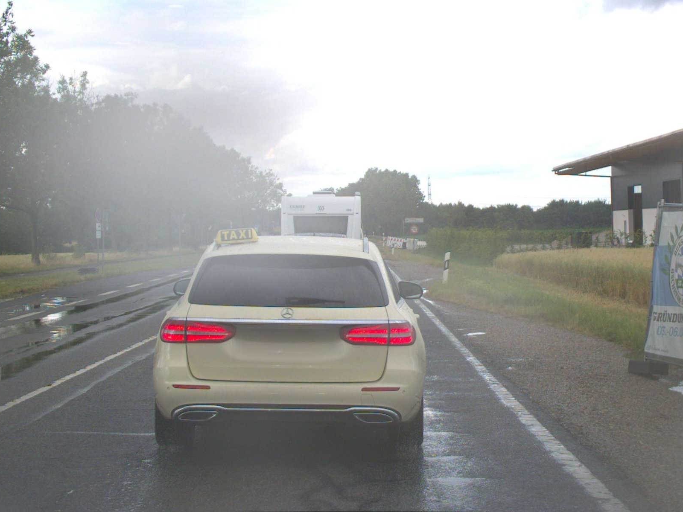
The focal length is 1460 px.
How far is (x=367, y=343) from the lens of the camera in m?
8.99

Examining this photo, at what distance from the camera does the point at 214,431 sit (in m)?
8.93

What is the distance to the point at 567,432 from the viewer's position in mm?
11264

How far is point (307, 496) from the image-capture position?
340 inches

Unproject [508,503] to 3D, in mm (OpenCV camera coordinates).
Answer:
(954, 1404, 8352)

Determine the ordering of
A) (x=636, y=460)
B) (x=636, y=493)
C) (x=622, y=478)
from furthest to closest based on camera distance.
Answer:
1. (x=636, y=460)
2. (x=622, y=478)
3. (x=636, y=493)

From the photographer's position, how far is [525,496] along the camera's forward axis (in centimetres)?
830

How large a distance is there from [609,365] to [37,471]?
10233 millimetres

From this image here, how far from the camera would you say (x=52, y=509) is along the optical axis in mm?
8196

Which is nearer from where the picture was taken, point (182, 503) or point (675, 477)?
point (182, 503)

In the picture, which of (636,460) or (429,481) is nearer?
(429,481)

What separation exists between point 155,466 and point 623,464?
3257mm

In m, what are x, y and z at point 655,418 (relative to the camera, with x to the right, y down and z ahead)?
(2.67, 1.38, 12.46)

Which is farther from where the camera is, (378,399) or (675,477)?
(675,477)

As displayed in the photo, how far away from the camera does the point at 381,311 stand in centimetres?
897

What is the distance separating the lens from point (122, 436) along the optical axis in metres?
10.9

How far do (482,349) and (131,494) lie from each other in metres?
10.7

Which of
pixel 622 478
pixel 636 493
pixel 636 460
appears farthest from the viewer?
pixel 636 460

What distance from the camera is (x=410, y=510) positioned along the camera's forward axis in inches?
349

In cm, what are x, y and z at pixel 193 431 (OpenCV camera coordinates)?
(-91, 107, 896)

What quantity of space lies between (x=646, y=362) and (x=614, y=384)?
328 centimetres

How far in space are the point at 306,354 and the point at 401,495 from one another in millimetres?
1032

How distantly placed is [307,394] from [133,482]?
46.5 inches
